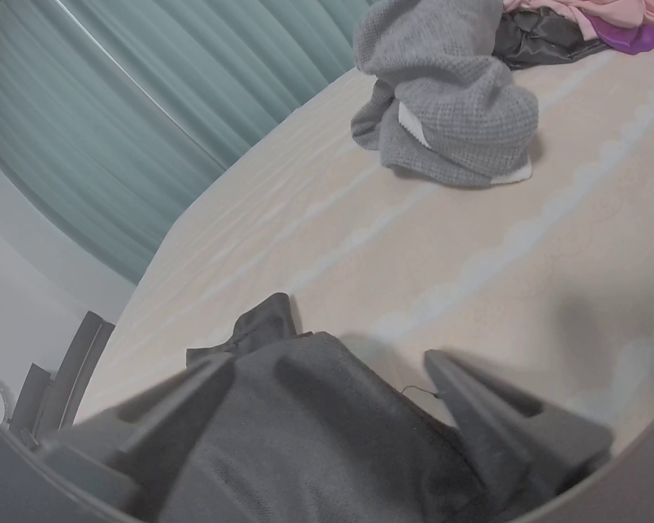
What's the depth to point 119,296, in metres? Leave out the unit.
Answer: 1.885
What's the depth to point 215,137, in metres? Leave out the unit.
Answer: 1.196
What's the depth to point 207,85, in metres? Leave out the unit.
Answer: 0.986
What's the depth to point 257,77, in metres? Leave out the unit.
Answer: 0.995
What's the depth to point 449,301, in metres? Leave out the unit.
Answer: 0.111
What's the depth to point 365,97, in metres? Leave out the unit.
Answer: 0.388
